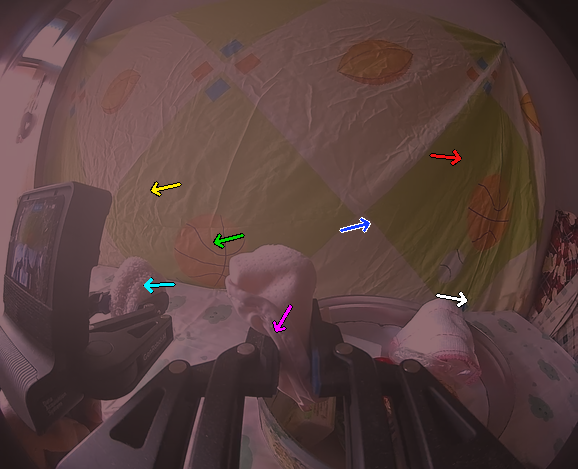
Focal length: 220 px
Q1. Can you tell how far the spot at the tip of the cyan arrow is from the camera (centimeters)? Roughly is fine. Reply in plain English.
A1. The depth of the spot at the tip of the cyan arrow is 16 cm.

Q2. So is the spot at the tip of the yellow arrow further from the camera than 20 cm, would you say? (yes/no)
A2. Yes

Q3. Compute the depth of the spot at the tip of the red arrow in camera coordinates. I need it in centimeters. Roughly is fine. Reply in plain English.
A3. In this image, the depth of the spot at the tip of the red arrow is roughly 31 cm.

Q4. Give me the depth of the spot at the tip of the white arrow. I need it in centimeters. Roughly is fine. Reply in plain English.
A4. Looking through the camera, the spot at the tip of the white arrow is about 37 cm away.

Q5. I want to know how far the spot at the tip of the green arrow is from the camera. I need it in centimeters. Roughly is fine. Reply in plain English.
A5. The spot at the tip of the green arrow sits 37 cm from the camera.

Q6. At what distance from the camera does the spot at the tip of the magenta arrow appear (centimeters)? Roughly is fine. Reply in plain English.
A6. From the lens, the spot at the tip of the magenta arrow is about 9 cm away.

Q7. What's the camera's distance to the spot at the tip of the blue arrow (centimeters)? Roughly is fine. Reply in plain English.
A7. The camera sees the spot at the tip of the blue arrow at a depth of 36 cm.

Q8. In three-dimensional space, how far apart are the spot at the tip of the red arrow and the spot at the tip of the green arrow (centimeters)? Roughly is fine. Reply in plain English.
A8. The vector from the spot at the tip of the red arrow to the spot at the tip of the green arrow has a length of 49 cm.

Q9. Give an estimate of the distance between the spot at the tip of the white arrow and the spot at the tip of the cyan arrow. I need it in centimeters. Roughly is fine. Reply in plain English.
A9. The spot at the tip of the cyan arrow lies at a distance from the spot at the tip of the white arrow of about 55 cm.

